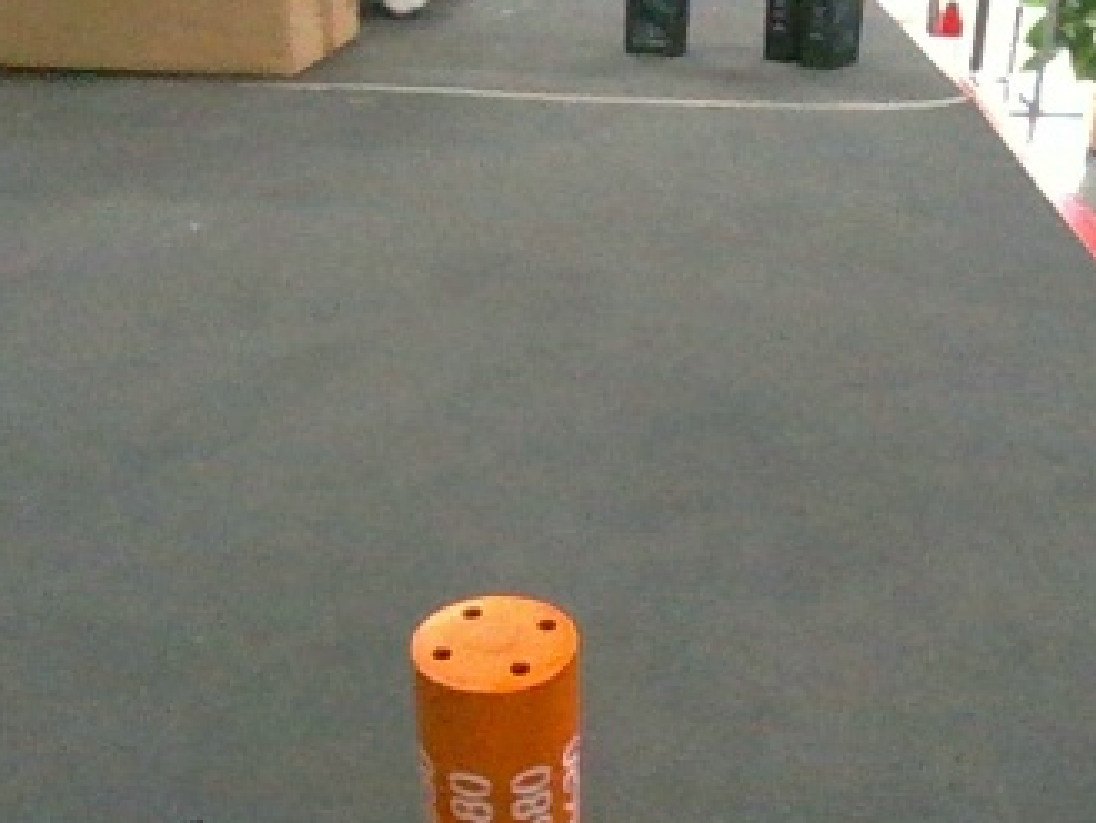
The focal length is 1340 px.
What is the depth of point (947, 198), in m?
1.074
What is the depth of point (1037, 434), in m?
0.687
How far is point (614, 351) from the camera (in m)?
0.774
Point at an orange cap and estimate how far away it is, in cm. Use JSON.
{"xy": [498, 754], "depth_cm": 35.2}
